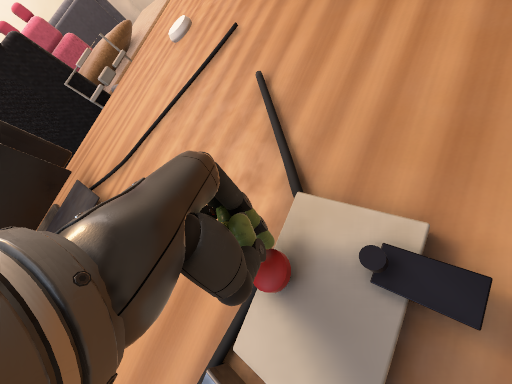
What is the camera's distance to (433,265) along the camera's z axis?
0.453 ft

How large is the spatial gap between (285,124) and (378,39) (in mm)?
150

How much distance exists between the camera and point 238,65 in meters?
0.44

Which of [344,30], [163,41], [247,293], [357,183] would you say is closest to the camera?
[247,293]

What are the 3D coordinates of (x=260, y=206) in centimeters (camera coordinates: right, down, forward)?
(0.6, 1.8, 27.1)

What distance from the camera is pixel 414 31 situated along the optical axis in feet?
0.81

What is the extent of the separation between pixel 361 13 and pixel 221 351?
452 mm

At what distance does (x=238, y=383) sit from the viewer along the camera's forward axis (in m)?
0.19

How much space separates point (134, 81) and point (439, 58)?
0.95 m

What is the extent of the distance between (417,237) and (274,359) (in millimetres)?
144

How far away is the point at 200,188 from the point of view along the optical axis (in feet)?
0.37

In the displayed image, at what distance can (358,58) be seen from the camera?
0.906ft

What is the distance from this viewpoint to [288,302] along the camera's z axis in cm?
18.6

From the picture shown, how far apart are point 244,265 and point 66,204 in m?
0.76

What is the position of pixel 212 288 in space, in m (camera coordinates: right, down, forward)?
(-0.021, 0.047, 0.106)

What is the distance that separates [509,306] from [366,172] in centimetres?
12.9

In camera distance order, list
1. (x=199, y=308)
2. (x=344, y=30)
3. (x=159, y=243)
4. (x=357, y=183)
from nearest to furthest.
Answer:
(x=159, y=243)
(x=357, y=183)
(x=199, y=308)
(x=344, y=30)

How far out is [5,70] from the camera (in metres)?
1.06

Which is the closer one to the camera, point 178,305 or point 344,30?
point 178,305

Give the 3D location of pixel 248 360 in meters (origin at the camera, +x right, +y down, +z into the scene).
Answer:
(-0.006, 0.143, 0.186)

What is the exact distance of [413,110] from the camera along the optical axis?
21.3 cm

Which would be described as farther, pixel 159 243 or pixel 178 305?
pixel 178 305

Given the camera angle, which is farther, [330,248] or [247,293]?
[330,248]
